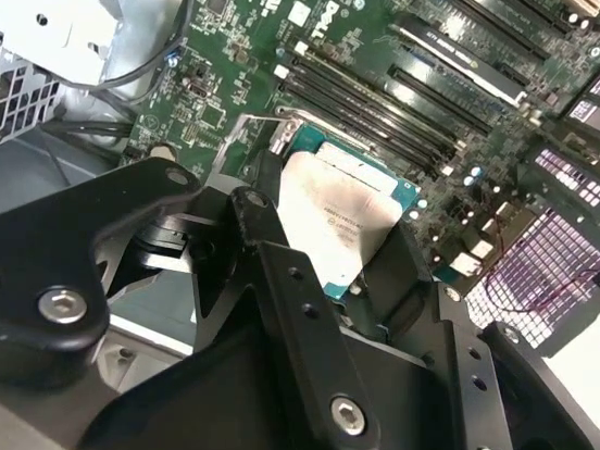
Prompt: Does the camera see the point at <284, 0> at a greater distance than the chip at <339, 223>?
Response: yes

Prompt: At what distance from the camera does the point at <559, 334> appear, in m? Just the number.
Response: 0.258

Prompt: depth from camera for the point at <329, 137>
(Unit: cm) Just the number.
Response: 13.9

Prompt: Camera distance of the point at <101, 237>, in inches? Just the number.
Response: 3.1

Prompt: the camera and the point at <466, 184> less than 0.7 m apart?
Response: yes

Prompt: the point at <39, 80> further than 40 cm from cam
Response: no

